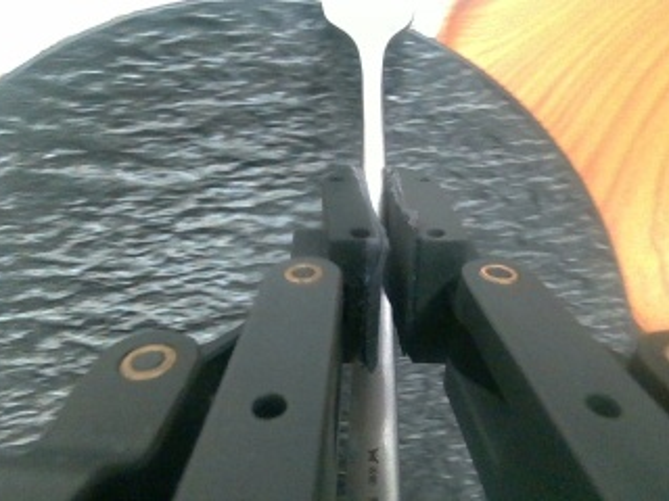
Not the pixel distance, the real one: how far is the surface at (x=182, y=303) from the surface at (x=51, y=186)? 0.046 m
How far is the surface at (x=412, y=101) from where the picture was taken? 0.136 m
Compare the depth of the surface at (x=431, y=216) and the surface at (x=182, y=303); which is closer to the camera? the surface at (x=431, y=216)
Estimate the distance from the camera to the surface at (x=141, y=191). 0.127 m
Depth of the surface at (x=617, y=289) from the viewer? 0.135 m
